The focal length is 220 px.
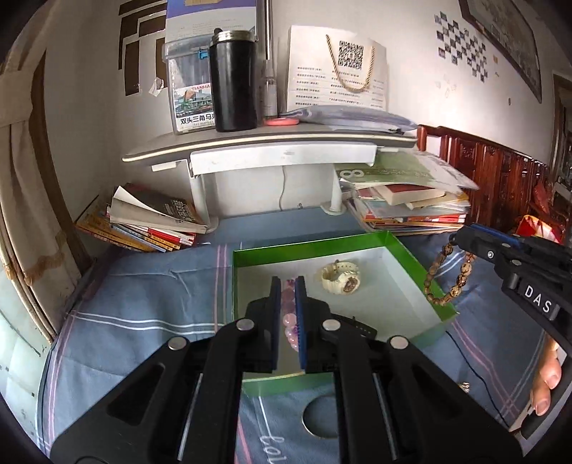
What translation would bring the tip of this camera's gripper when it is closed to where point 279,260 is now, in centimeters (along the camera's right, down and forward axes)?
(-1.0, 2.0, 22.5)

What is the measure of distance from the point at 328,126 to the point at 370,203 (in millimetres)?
192

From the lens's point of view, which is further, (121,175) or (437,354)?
(121,175)

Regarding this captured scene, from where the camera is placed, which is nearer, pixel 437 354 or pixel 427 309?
pixel 437 354

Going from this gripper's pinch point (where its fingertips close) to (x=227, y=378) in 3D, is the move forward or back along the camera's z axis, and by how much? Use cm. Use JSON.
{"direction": "back", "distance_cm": 8.2}

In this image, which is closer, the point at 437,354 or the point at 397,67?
the point at 437,354

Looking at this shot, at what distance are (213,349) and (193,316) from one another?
29.2 centimetres

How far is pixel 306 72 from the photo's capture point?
35.0cm

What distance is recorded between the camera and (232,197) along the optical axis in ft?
1.905

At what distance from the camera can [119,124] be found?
0.394m

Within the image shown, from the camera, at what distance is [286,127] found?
0.293m

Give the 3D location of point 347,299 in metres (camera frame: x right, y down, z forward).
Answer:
(0.099, 0.117, 0.331)

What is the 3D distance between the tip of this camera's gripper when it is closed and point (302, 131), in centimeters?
21.1

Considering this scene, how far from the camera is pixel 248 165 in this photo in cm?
25.7

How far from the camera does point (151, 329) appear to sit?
26.9 cm

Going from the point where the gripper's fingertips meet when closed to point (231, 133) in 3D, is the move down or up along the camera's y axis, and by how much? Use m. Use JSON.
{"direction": "up", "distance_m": 0.162}

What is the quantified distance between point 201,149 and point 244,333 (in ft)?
0.765

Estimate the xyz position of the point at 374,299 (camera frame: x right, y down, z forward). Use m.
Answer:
(0.146, 0.120, 0.327)

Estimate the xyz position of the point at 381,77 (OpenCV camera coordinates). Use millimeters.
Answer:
(216, -338, 377)

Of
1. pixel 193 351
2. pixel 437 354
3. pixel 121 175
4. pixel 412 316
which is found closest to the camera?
pixel 193 351

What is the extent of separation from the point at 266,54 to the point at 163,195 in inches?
16.97

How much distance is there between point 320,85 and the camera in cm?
36.6

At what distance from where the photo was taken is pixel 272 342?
7.2 centimetres

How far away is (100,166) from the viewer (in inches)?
16.72

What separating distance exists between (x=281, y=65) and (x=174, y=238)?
0.425 m

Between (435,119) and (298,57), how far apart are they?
0.555 meters

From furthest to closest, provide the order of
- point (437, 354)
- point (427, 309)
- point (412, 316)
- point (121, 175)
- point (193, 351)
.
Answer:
point (121, 175) → point (412, 316) → point (427, 309) → point (437, 354) → point (193, 351)
